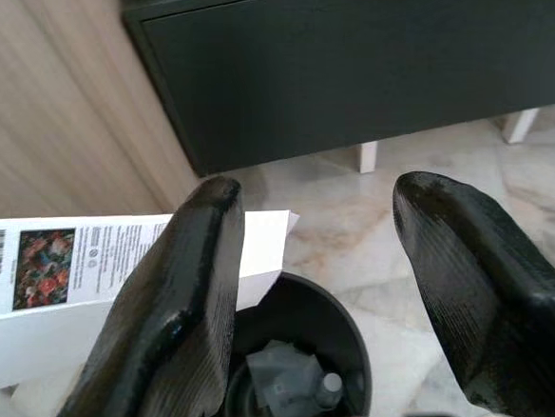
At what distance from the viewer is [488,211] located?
0.224 ft

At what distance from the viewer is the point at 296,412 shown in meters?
0.641

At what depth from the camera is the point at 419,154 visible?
944mm

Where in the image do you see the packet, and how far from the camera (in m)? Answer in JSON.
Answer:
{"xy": [66, 262], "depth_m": 0.228}

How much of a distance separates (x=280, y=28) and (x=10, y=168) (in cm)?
37.7

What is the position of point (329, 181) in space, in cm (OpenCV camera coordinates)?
(12.5, -6.7, 94.9)

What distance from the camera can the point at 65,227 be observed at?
22.8 centimetres

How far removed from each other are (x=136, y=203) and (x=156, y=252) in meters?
0.499

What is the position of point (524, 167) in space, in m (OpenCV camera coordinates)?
(0.574, -0.096, 0.887)

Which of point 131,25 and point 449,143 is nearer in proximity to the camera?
point 131,25

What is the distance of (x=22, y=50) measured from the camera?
0.335 meters

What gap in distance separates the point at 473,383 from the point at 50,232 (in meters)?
0.229

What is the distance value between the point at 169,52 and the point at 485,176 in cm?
74.0

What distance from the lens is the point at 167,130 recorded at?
1.874 ft

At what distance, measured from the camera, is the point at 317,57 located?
0.570m

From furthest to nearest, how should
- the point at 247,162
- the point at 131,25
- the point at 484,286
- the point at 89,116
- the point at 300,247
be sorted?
1. the point at 300,247
2. the point at 247,162
3. the point at 131,25
4. the point at 89,116
5. the point at 484,286

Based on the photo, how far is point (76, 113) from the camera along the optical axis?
39.8cm

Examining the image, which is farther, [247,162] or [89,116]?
[247,162]
